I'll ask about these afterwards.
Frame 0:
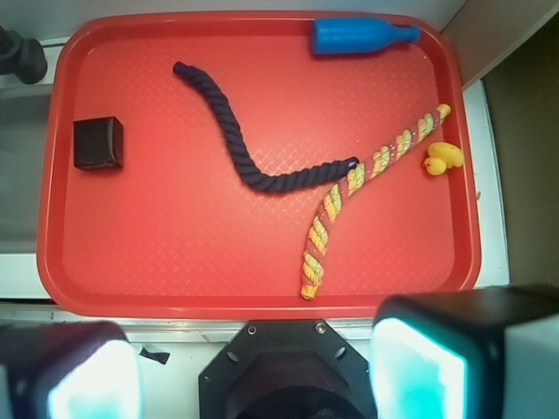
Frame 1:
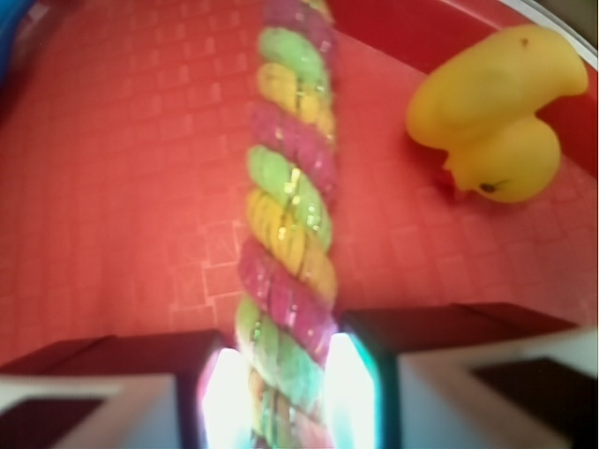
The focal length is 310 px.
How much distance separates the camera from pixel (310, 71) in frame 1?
6.7 centimetres
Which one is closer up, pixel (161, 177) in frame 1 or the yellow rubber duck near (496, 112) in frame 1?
the yellow rubber duck near (496, 112) in frame 1
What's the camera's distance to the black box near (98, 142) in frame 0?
26.7 centimetres
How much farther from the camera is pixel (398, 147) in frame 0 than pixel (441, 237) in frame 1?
23.6 centimetres
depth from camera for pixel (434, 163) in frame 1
7.3 centimetres
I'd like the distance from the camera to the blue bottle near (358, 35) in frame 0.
30.1 centimetres
